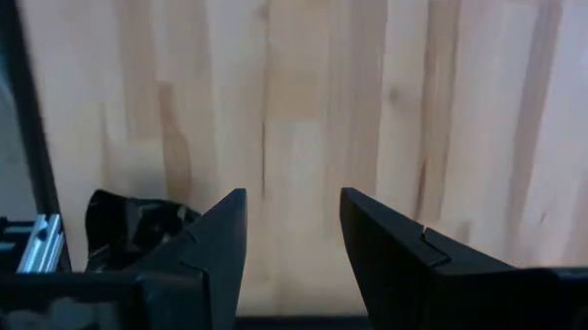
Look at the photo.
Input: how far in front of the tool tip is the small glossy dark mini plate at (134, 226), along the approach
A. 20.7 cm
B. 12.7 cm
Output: B
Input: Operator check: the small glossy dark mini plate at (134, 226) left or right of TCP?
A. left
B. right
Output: A
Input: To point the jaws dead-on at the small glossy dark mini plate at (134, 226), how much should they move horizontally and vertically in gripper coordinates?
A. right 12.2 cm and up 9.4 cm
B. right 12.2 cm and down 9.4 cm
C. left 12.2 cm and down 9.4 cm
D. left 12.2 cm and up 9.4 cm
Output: C
